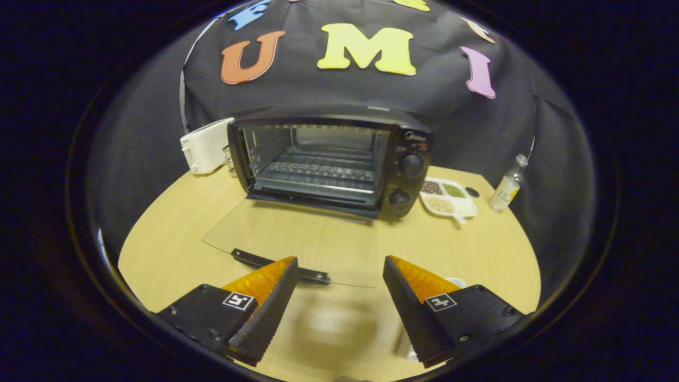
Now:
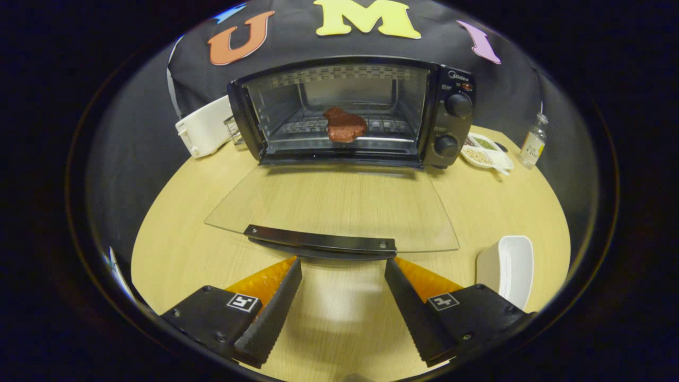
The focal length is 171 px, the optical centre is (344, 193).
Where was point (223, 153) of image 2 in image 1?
[218, 175]
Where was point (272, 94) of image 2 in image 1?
[265, 135]
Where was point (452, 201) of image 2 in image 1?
[397, 247]
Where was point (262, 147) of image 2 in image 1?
[251, 182]
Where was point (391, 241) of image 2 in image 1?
[323, 274]
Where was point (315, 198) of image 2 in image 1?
[285, 233]
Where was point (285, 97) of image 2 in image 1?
[276, 137]
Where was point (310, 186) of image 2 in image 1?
[283, 222]
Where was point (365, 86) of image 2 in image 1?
[350, 131]
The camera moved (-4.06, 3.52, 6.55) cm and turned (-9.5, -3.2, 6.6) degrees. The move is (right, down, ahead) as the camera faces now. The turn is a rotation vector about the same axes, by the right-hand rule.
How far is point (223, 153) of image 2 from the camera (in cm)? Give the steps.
Same point in image 1: (218, 175)
Lens distortion: too large to triangulate
Depth by eye ≈ 37.6 cm
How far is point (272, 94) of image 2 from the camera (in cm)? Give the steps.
Same point in image 1: (265, 135)
Lens distortion: too large to triangulate
Depth by eye ≈ 24.6 cm
